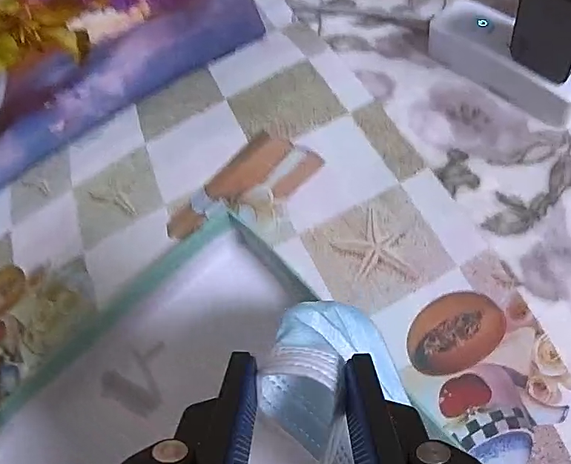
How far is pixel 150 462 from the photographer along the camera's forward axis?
70 millimetres

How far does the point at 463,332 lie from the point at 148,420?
6.78 inches

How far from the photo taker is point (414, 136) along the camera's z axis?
0.270m

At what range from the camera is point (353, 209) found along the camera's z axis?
25.6 centimetres

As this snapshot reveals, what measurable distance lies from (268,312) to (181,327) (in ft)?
0.165

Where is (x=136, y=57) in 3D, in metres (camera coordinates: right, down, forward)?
(-0.115, -0.135, 0.321)

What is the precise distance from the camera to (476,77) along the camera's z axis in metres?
0.276

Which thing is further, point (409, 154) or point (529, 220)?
point (409, 154)

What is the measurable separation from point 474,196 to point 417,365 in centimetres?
10.2

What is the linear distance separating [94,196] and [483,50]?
0.284m

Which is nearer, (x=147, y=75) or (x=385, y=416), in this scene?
(x=385, y=416)

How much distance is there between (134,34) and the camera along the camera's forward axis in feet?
1.014

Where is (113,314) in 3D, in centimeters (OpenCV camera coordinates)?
(-10.4, 5.0, 25.9)

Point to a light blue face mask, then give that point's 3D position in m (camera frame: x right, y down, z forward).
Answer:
[325,369], at (0.011, 0.039, 0.123)

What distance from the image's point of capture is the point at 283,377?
0.398 feet

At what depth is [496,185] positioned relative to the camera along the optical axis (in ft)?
0.796

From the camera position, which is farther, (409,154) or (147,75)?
(147,75)

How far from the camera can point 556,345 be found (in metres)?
0.195
